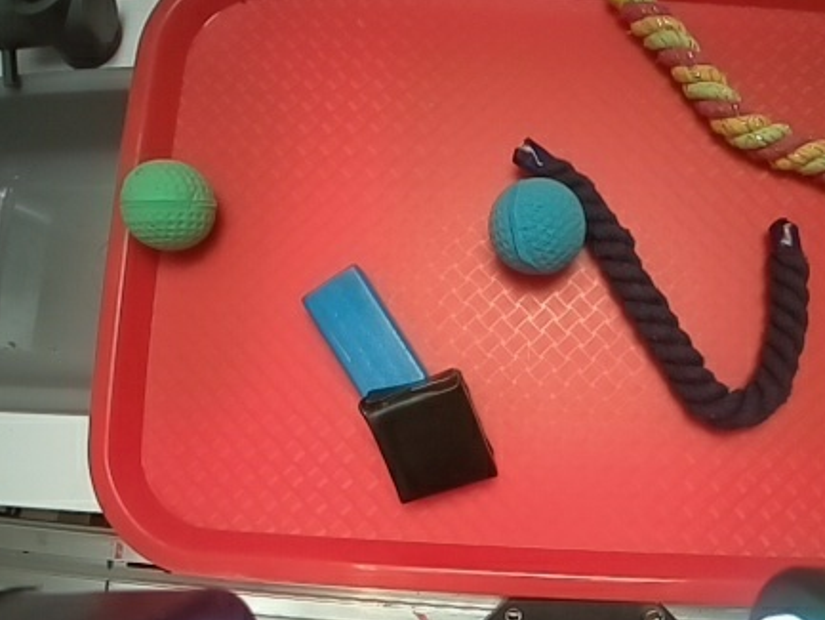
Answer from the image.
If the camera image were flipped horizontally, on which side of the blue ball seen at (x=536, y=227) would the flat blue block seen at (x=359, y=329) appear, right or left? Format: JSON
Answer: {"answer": "right"}
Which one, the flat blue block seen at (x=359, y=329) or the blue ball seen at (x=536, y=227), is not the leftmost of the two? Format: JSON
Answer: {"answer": "the blue ball"}
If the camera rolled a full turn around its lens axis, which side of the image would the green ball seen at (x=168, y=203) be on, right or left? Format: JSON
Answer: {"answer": "left"}
